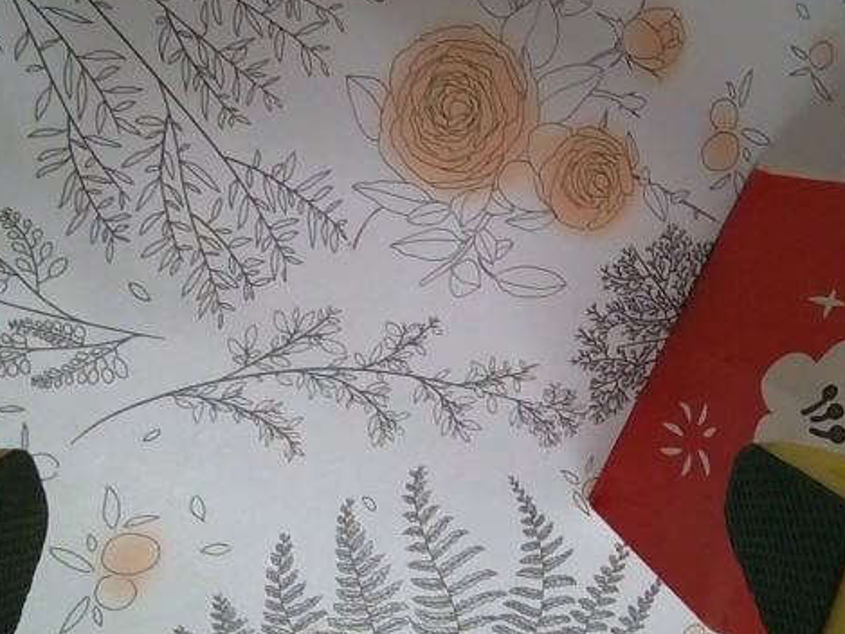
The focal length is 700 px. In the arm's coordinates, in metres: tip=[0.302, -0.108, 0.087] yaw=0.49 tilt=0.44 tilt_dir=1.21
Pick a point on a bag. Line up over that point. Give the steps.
Bag: pixel (802, 343)
Going straight down, the gripper lands at: (273, 322)
Offset right in the image ≈ 0.114 m
Offset up in the image ≈ -0.007 m
Image right, in the arm's axes = (cos(yaw), sin(yaw)) = (cos(0.49), sin(0.49)) = (0.882, 0.471)
Image up, in the arm's axes = (-sin(yaw), cos(yaw)) = (-0.471, 0.882)
Move = offset right * image right + offset up * image up = 0.114 * (0.882, 0.471) + (-0.007) * (-0.471, 0.882) = (0.104, 0.048) m
Target = tip + move = (0.302, -0.108) + (0.104, 0.048) = (0.406, -0.060) m
Distance to move = sqrt(0.104^2 + 0.048^2) = 0.115 m
Lined up before the move (within 0.02 m)? 0.115 >= 0.02, so no
